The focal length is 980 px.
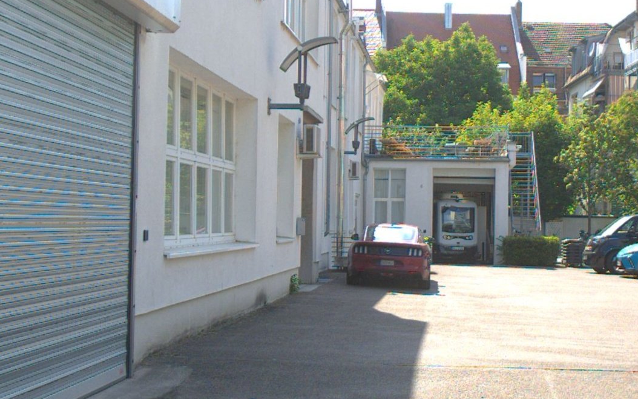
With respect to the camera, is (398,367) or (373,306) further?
(373,306)

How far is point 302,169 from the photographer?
63.7ft

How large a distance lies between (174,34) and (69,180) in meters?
3.10

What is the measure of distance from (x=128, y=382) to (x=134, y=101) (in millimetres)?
2482

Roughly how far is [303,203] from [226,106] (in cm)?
532

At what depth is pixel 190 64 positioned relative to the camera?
12.0 metres

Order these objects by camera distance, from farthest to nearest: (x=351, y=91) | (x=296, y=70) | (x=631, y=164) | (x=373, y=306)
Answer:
(x=631, y=164), (x=351, y=91), (x=296, y=70), (x=373, y=306)

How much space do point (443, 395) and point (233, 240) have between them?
671cm

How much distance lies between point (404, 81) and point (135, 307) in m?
60.2

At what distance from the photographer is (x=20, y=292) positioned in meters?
6.85

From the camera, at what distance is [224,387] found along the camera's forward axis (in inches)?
344

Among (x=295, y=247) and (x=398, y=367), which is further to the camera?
(x=295, y=247)

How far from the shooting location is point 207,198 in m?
13.6

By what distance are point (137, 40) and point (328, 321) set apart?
5.49 meters

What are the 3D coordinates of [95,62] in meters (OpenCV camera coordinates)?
(-1.83, -1.07, 8.13)

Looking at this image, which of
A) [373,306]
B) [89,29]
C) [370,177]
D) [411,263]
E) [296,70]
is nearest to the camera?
[89,29]

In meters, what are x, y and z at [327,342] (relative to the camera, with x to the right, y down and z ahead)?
(0.10, 1.56, 11.18)

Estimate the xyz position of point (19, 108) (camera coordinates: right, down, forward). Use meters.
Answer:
(-2.05, -0.59, 6.80)

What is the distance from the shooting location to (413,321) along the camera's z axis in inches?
541

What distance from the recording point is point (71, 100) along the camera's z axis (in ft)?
25.4

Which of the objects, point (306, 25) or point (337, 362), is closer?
point (337, 362)

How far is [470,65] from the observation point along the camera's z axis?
69.1 m

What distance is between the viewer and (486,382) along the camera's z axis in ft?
28.6
